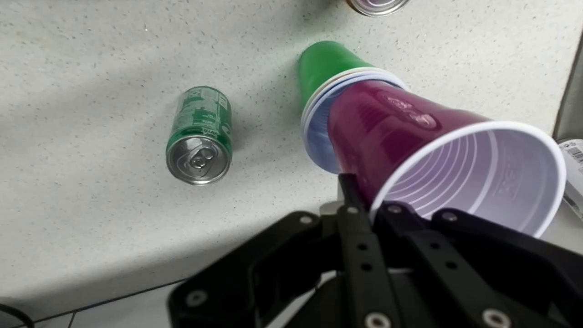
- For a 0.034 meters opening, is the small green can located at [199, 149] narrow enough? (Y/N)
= N
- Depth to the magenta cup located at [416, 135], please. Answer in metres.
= 0.134
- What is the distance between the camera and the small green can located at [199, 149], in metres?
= 0.287
